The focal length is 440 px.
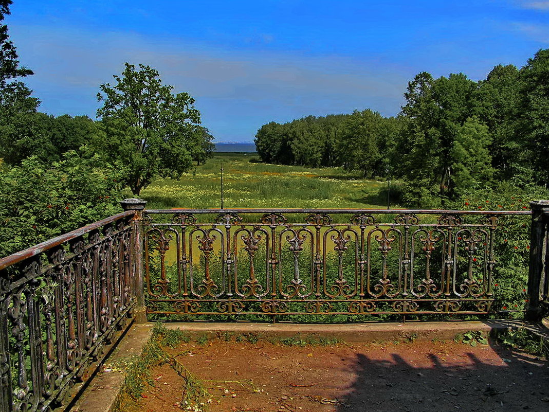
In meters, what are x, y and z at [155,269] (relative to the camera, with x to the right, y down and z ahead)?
(-1.67, 0.89, 6.14)

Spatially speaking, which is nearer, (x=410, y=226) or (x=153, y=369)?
(x=153, y=369)

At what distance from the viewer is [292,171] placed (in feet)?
204

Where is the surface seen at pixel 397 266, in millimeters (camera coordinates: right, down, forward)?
(2246, 1097, 7973)

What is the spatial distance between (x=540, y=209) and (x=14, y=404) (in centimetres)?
417

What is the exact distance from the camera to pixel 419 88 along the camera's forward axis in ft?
119

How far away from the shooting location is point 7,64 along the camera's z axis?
15539 millimetres

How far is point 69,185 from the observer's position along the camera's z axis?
5219 millimetres

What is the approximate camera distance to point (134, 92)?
2508 cm

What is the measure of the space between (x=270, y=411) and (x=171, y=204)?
2354 cm

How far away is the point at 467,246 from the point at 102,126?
76.2 ft

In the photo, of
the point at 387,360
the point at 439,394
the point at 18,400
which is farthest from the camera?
the point at 387,360

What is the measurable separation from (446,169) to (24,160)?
30759mm

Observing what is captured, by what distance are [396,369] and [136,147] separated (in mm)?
22918

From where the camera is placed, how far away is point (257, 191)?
107 ft

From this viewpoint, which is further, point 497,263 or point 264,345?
point 497,263

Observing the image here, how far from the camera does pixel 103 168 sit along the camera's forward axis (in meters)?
5.80

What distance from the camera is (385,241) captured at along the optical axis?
4125 millimetres

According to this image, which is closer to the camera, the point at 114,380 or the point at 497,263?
the point at 114,380

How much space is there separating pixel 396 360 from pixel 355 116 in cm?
6177

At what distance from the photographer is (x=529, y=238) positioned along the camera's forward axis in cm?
589

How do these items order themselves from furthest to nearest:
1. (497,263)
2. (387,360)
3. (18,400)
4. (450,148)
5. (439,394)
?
(450,148) → (497,263) → (387,360) → (439,394) → (18,400)

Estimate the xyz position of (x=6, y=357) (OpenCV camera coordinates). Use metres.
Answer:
(-1.16, 0.65, 1.89)
